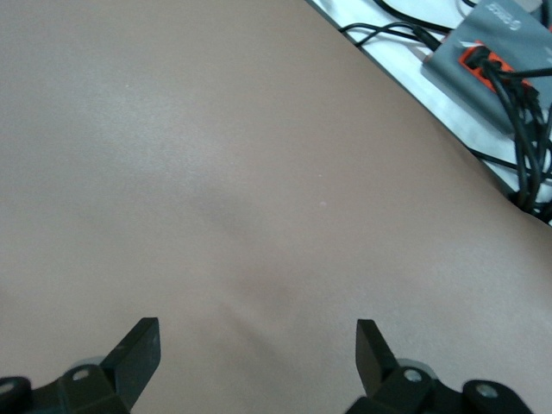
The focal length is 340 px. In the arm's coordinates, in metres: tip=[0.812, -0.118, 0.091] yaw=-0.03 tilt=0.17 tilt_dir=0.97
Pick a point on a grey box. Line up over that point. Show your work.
Grey box: at (492, 52)
Where the gripper would land: (254, 298)
Error right in the picture ~ 0.175 m
Error up in the picture ~ 0.178 m
Picture right, in the arm's axes = (cos(yaw), sin(yaw)) = (cos(-0.03), sin(-0.03)) = (1.000, -0.030)
Picture up, in the arm's axes = (-sin(yaw), cos(yaw)) = (0.030, 1.000)
Move = error right * picture right + error up * picture up = 0.175 * (1.000, -0.030) + 0.178 * (0.030, 1.000) = (0.180, 0.173) m
New position = tip + move = (0.812, -0.118) + (0.180, 0.173) = (0.992, 0.055) m
Distance to move = sqrt(0.180**2 + 0.173**2) = 0.250 m
Already lined up (within 0.02 m)? 0.250 >= 0.02, so no
